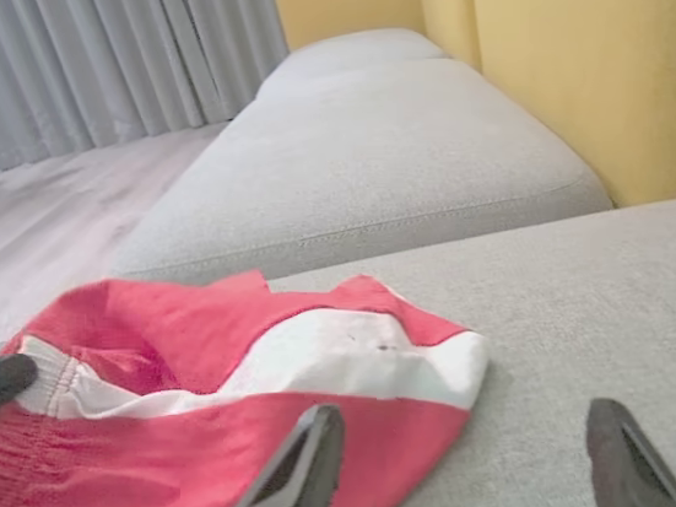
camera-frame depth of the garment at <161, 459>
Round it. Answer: Approximately 0.18 m.
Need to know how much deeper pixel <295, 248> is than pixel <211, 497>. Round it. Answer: Roughly 0.48 m.
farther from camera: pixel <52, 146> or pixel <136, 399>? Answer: The more distant is pixel <52, 146>.
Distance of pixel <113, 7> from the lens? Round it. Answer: Its depth is about 3.59 m.
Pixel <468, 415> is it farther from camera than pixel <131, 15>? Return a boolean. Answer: False
